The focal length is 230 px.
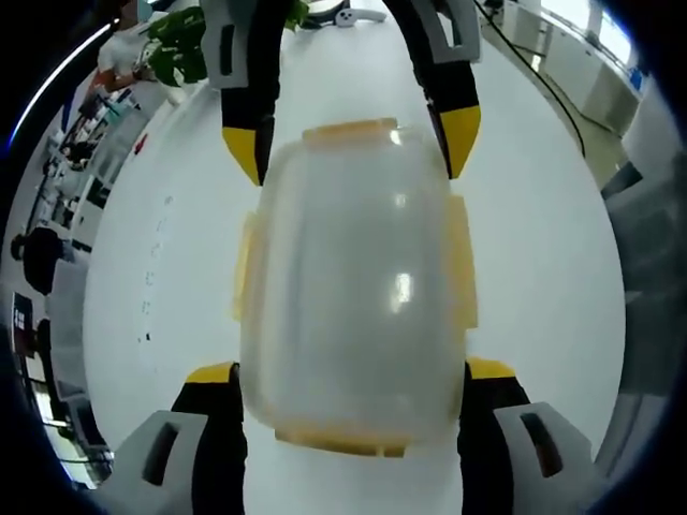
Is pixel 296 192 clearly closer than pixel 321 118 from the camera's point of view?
Yes

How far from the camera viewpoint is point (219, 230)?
8.59 inches

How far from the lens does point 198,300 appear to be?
0.200 m

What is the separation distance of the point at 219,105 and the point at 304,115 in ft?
0.833

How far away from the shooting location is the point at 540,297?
0.135m

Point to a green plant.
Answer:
(178, 48)

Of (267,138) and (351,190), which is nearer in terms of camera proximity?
(267,138)

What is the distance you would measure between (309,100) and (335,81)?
5.6 cm

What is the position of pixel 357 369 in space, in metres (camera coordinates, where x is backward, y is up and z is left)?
(-0.125, -0.066, -0.005)

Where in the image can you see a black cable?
[556, 96]

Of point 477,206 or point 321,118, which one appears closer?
point 477,206

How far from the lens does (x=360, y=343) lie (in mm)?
129

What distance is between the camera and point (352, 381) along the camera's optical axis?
0.405 ft

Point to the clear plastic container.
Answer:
[349, 278]

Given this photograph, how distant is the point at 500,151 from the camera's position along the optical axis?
17.7 centimetres

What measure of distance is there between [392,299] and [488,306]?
8.1 cm

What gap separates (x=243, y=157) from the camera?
111mm

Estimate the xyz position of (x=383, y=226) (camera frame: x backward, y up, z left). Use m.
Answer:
(-0.144, 0.020, -0.022)

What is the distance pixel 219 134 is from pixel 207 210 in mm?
155

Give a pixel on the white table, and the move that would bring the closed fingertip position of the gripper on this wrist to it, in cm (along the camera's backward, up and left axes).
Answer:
(537, 268), offset (-1.7, 4.2, -15.9)

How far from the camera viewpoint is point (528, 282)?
0.141m
